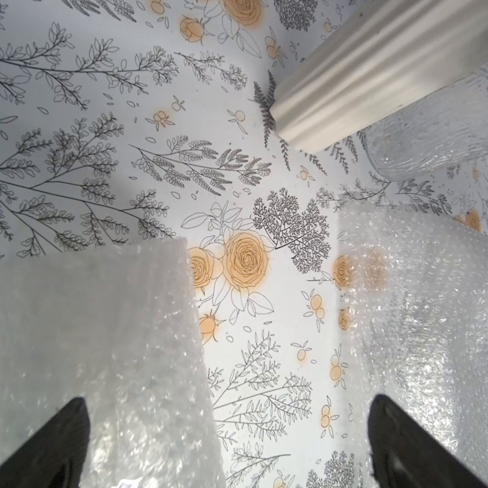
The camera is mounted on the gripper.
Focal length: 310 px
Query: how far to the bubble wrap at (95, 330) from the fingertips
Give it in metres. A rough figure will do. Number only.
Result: 0.05
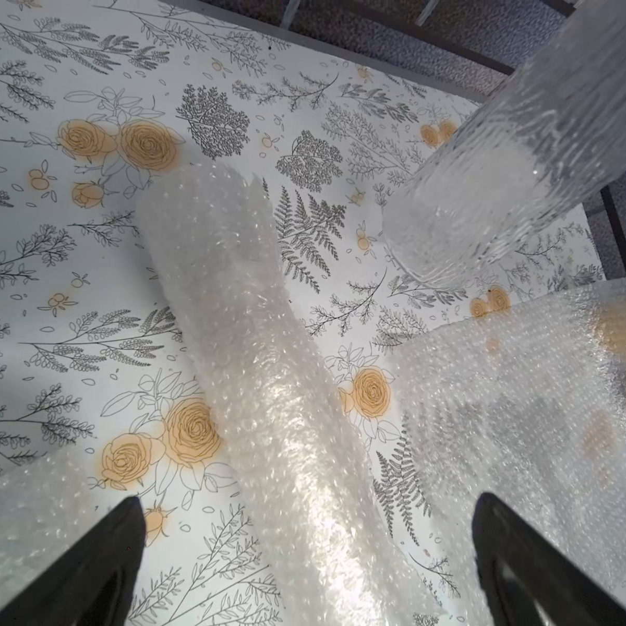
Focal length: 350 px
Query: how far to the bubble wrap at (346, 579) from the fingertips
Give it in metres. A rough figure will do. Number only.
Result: 0.13
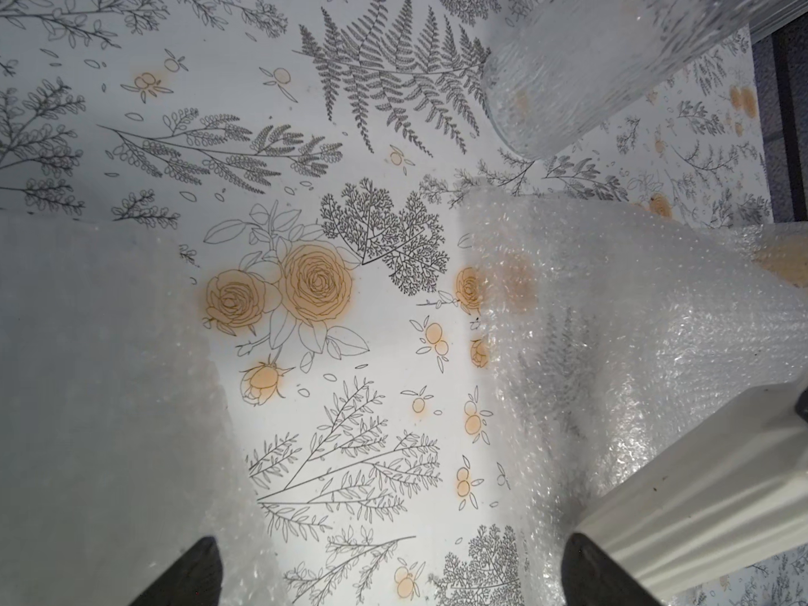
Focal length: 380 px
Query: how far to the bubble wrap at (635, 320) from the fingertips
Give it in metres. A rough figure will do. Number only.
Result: 0.30
